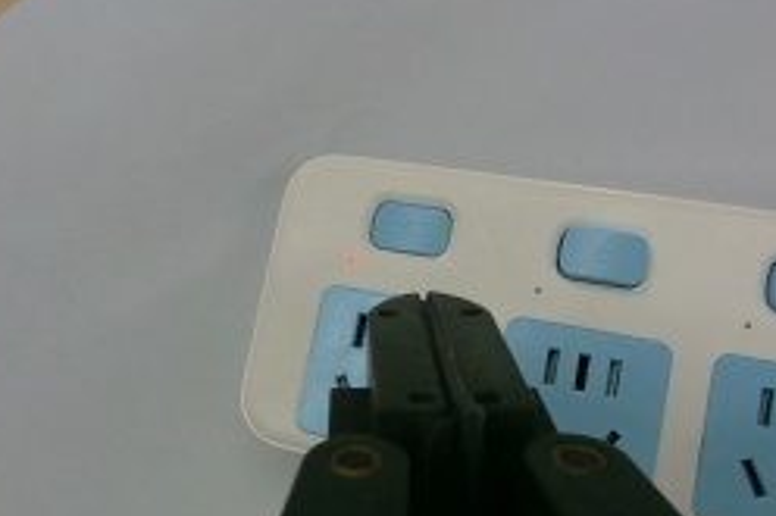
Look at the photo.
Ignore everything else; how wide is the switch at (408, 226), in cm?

1.2

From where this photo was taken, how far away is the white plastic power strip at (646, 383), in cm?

13.9

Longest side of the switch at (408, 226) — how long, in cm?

1.9

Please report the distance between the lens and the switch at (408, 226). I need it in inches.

6.1

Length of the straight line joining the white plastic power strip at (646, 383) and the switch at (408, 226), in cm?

6.1

